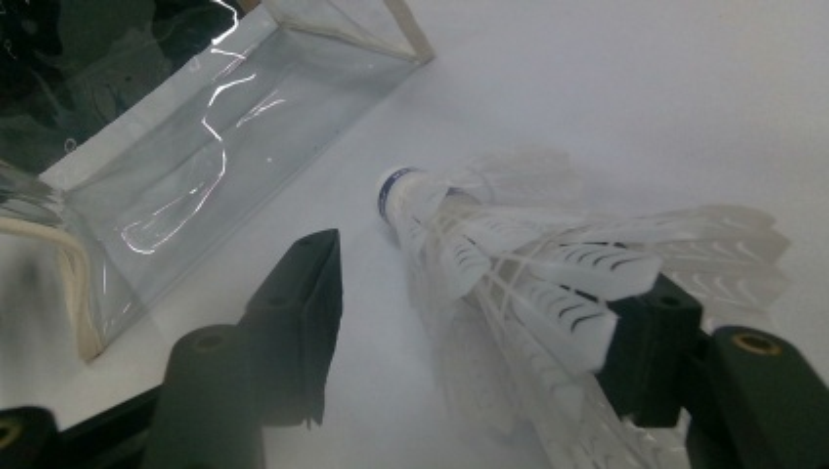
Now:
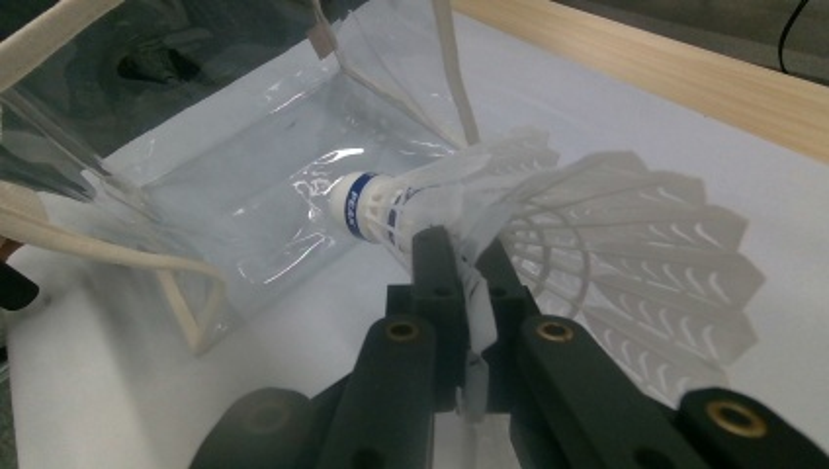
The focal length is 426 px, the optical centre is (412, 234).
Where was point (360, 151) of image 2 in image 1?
[293, 94]
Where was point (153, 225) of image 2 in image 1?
[69, 225]
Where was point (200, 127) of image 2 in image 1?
[136, 121]
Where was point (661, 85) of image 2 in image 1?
out of view
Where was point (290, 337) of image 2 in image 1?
[195, 317]
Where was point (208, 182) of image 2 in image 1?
[134, 169]
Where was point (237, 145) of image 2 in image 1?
[169, 126]
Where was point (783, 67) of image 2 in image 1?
out of view
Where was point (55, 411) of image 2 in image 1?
out of view
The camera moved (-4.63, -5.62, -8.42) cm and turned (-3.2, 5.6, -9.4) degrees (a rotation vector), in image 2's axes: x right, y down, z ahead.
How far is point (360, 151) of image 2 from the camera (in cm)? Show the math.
In image 1: (293, 94)
Lens distortion: small
Without the rotation = (293, 94) rotated by (3.2, -5.6, 9.4) degrees = (272, 40)
Parallax in y = 40 - 151 = -111 px
Pixels from centre = 40 - 234 = -194 px
Depth = (focal length * move down - pixels from centre * move ahead) / parallax = (426 * (-5.62) - (-194) * (-8.42)) / (-111) = (-2394.12 - 1633.48) / (-111) = -4027.6 / (-111) = 36.3 cm
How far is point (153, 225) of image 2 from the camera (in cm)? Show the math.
In image 1: (69, 225)
Lens distortion: small
Without the rotation = (69, 225) rotated by (3.2, -5.6, 9.4) degrees = (1, 134)
Parallax in x = 1 - 153 = -152 px
Pixels from centre = 1 - 412 = -411 px
Depth = (focal length * move right - pixels from centre * move ahead) / parallax = (426 * (-4.63) - (-411) * (-8.42)) / (-152) = (-1972.38 - 3460.62) / (-152) = -5433 / (-152) = 35.7 cm
